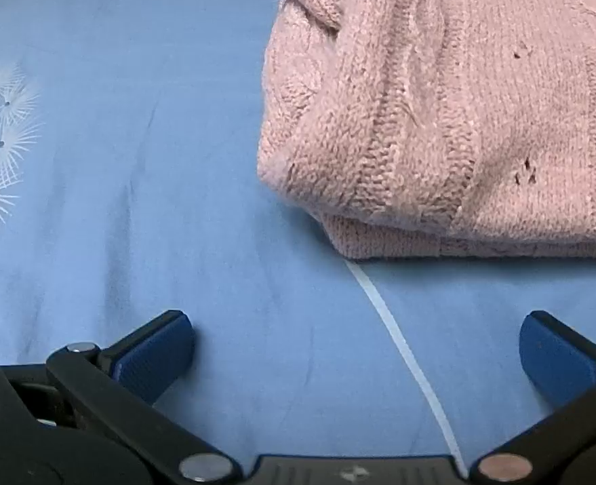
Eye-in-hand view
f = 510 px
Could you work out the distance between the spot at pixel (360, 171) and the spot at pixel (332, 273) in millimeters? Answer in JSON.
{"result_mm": 47}
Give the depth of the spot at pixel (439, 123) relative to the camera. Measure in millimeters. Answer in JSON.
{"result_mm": 146}
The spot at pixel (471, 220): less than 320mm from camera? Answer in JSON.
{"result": true}
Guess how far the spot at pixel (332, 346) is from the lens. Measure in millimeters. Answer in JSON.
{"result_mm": 163}
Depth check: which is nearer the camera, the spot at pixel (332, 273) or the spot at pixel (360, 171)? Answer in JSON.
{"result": "spot at pixel (360, 171)"}
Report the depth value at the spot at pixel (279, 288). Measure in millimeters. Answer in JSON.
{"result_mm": 181}
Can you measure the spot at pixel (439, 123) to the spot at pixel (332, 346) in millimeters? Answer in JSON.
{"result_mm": 79}
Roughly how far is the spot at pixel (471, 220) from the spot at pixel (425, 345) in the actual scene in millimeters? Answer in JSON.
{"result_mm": 42}
